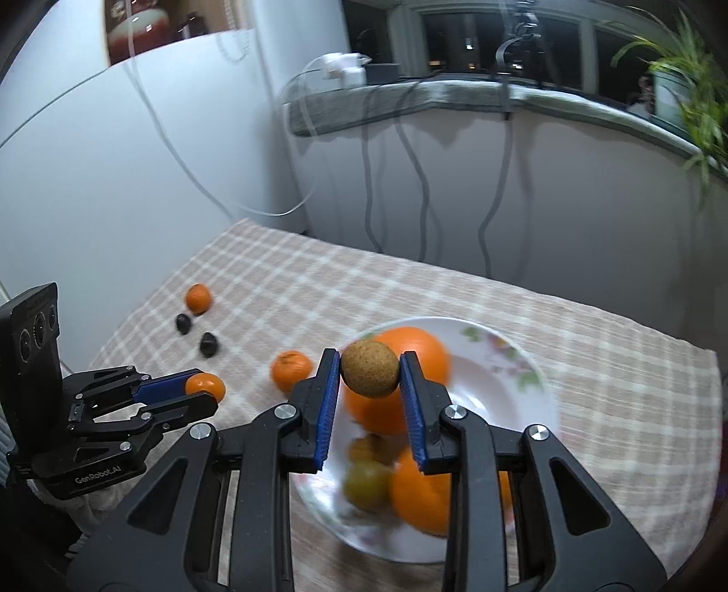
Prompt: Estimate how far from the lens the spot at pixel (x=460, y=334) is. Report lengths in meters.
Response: That's 0.208 m.

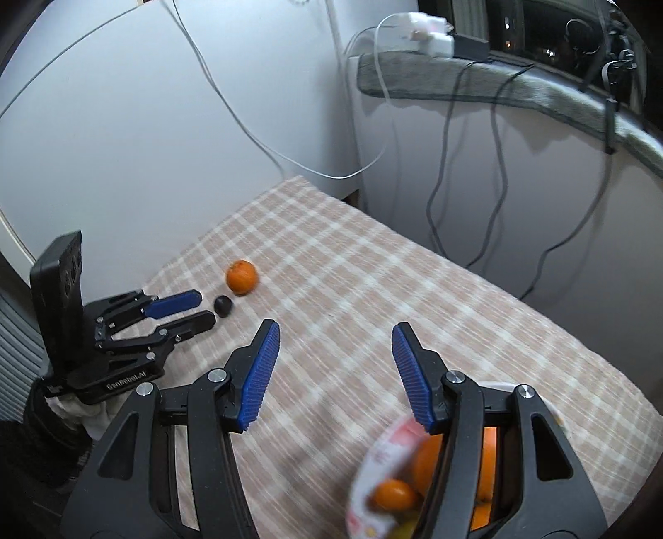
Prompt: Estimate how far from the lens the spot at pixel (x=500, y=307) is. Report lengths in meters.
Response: That's 0.218 m.

